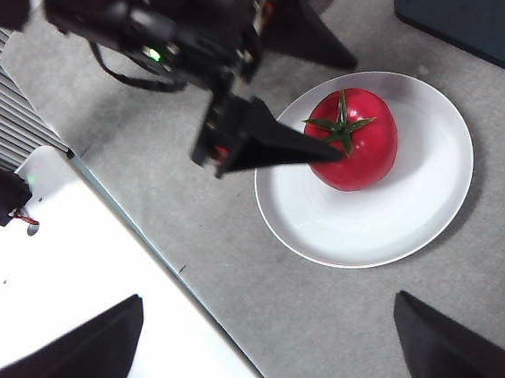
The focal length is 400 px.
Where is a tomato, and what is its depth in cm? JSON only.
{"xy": [352, 119], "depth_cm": 31.0}
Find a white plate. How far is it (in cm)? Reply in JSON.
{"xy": [372, 227], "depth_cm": 34.2}
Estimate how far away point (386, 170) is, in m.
0.32
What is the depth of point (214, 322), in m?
0.38
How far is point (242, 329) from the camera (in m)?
0.36
